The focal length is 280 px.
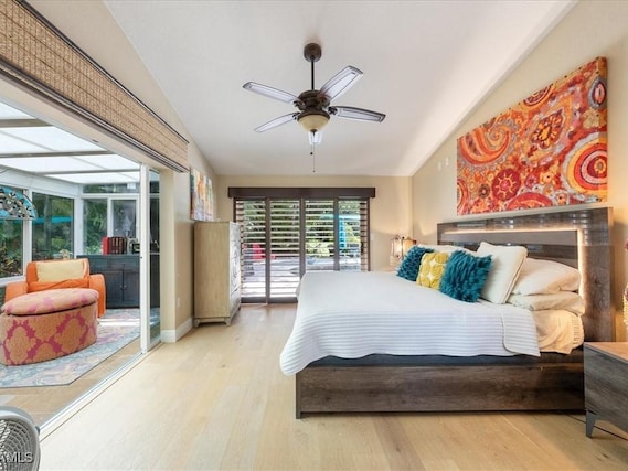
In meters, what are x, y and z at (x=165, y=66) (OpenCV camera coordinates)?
(-1.37, -1.54, 2.50)

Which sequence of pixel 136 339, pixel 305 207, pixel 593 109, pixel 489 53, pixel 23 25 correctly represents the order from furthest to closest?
pixel 305 207
pixel 136 339
pixel 489 53
pixel 593 109
pixel 23 25

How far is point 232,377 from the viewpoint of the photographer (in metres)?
2.29

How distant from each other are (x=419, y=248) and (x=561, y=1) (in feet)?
7.37

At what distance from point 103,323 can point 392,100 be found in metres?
4.57

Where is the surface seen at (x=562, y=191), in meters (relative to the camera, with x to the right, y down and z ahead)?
(1.84, -0.33, 2.07)

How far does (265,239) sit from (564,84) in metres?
4.08

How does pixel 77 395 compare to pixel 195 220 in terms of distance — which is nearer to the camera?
pixel 77 395

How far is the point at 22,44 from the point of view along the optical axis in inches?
51.1

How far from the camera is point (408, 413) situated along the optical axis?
6.03ft

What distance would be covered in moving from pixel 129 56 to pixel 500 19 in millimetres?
2950

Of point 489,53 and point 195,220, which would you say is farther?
point 195,220

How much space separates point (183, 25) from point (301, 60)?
3.14ft

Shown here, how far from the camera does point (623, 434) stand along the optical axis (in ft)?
5.42

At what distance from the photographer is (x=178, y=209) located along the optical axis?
3178 mm

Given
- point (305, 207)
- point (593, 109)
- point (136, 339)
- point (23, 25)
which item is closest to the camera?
point (23, 25)

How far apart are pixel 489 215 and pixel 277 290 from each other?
133 inches

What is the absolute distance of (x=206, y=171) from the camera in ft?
13.9

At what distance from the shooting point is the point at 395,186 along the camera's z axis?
502 centimetres

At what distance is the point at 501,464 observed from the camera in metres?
1.44

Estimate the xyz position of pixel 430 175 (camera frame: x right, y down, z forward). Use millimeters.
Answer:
(1787, -911, 4251)

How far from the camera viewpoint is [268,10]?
2020 millimetres

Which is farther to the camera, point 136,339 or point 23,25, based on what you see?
point 136,339
